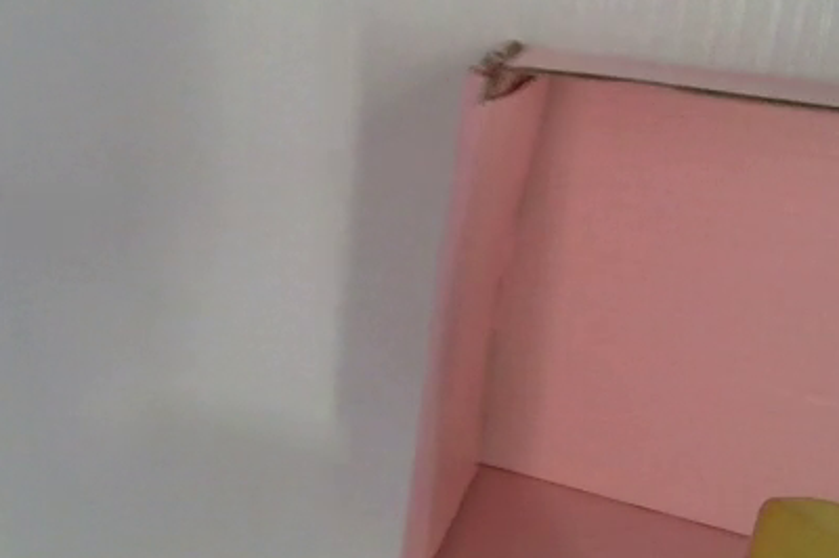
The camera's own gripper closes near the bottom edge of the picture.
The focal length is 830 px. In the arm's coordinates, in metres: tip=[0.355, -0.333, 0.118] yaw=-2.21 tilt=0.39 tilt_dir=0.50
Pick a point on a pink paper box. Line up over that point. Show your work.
Pink paper box: pixel (735, 292)
Spot straight below the gripper: (473, 295)
Error right in the picture ~ 0.050 m
Error up in the picture ~ 0.003 m
Picture right, in the arm's axes = (cos(yaw), sin(yaw)) = (cos(-2.21), sin(-2.21)) = (-0.597, -0.803)
Picture up, in the arm's axes = (-sin(yaw), cos(yaw)) = (0.803, -0.597)
Move = error right * picture right + error up * picture up = 0.050 * (-0.597, -0.803) + 0.003 * (0.803, -0.597) = (-0.027, -0.042) m
New position = tip + move = (0.355, -0.333) + (-0.027, -0.042) = (0.328, -0.375) m
Distance to move = sqrt((-0.027)**2 + (-0.042)**2) = 0.050 m
Lined up before the move (within 0.02 m)? 0.050 >= 0.02, so no
